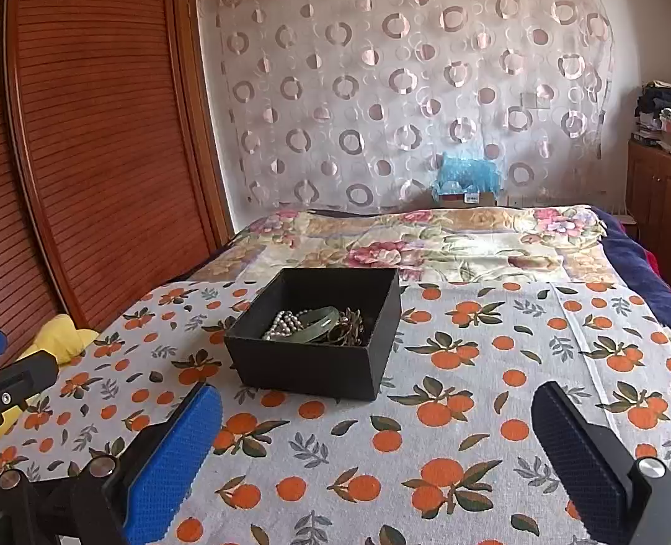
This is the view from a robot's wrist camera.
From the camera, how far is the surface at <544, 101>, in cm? 166.8cm.
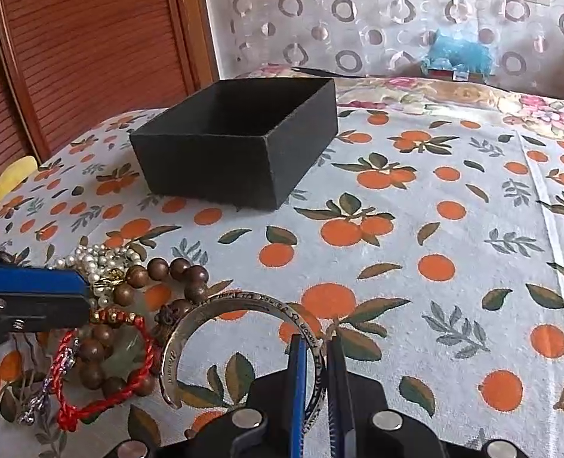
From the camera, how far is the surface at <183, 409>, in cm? 15.0cm.
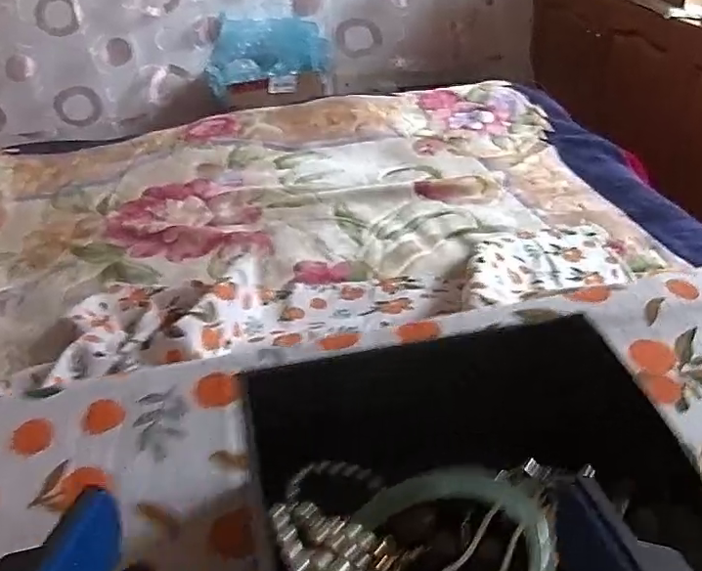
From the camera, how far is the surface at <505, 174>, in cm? 106.8cm.
